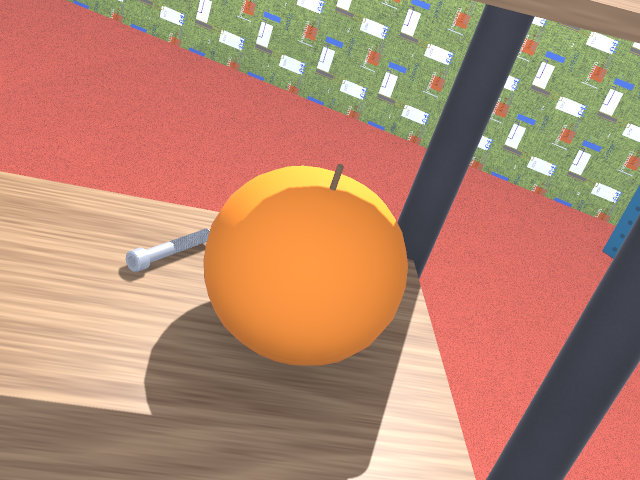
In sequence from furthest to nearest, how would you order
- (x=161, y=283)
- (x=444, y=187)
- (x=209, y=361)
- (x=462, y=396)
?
(x=462, y=396) → (x=444, y=187) → (x=161, y=283) → (x=209, y=361)

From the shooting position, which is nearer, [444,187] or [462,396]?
[444,187]

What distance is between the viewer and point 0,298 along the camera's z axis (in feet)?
1.18

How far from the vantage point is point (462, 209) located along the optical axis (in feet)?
10.57

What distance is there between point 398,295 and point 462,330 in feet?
7.68

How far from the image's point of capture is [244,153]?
3.10 meters

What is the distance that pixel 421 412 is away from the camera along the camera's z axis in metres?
0.38

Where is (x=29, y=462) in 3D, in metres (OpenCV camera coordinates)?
(-0.093, 0.072, 0.303)

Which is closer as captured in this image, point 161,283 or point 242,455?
point 242,455

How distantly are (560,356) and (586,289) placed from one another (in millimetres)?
2853

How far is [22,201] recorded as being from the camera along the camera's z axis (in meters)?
0.41

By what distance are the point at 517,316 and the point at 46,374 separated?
8.384ft

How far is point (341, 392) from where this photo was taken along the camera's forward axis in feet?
1.22

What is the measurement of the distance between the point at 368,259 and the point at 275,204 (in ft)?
0.13

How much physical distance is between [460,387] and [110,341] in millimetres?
2167

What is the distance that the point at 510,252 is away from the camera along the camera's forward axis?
3.08 metres

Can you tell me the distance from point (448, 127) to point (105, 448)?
209 millimetres

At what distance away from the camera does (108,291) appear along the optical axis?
380 millimetres

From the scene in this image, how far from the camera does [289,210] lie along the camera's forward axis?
1.109 ft

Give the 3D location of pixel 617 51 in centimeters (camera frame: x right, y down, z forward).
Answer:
(99.7, -63.2, 315.4)

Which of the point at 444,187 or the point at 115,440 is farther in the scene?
the point at 444,187

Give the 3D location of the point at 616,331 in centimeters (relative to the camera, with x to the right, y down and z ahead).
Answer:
(8.5, 2.6, 27.0)

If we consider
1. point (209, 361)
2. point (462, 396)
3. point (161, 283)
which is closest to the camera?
point (209, 361)
